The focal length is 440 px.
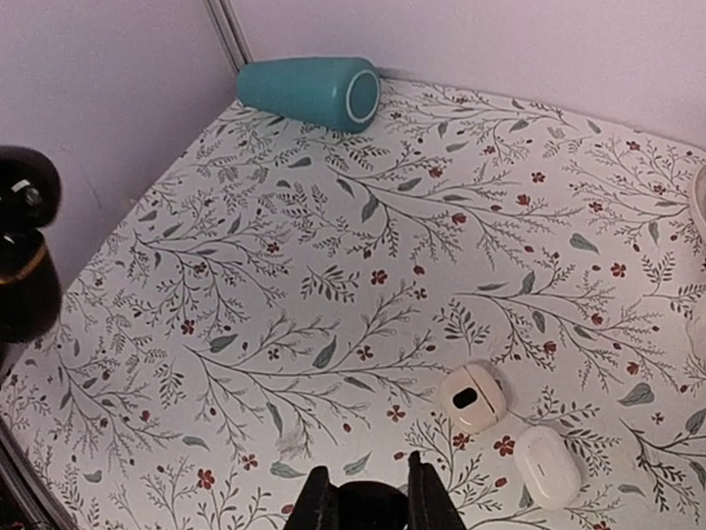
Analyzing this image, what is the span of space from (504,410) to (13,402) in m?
0.570

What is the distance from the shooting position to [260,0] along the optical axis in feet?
2.001

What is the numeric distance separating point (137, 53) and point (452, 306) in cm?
58.5

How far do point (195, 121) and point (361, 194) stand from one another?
1.324 feet

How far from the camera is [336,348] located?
1.283 ft

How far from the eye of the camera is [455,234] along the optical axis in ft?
1.425

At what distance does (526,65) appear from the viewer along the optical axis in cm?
49.3

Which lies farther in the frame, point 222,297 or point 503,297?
point 222,297

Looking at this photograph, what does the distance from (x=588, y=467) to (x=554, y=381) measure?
78 mm

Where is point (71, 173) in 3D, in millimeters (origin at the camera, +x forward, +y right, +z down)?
(548, -415, -132)

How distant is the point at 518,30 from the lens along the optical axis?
0.459m

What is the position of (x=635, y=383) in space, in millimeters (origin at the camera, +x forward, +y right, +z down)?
(305, 234, 100)

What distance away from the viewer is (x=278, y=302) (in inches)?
17.10

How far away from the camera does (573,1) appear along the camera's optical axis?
1.281 feet

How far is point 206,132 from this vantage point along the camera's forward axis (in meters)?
0.651

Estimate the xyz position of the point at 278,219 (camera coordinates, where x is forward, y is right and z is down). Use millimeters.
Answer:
(499, -85, -52)

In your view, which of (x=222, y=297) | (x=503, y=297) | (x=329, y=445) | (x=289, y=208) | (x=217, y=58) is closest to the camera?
(x=329, y=445)

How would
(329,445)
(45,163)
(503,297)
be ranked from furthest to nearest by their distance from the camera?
(503,297) > (329,445) > (45,163)

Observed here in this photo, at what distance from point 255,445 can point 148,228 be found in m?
0.341

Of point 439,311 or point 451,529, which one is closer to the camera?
point 451,529

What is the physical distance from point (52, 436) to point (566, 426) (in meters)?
0.522

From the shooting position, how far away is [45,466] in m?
0.373

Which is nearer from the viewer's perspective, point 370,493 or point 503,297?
point 370,493
